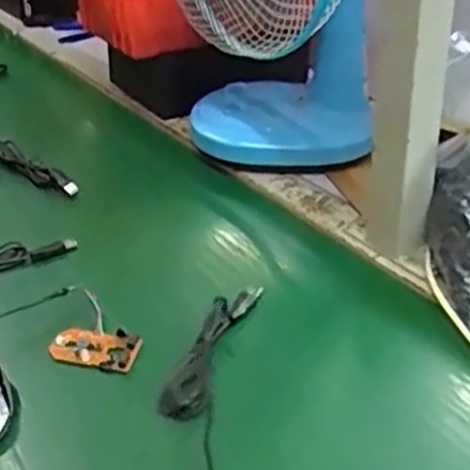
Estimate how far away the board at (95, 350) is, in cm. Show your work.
Edges: (52, 340), (138, 355)
Real span ≈ 6.9 cm
Span in pixels = √((138 − 52)² + (355 − 340)²) = 87 px
Focal length ≈ 740 px
Distance from the camera = focal length × real span / span in pixels = 740 × 6.9 / 87 = 58.7 cm
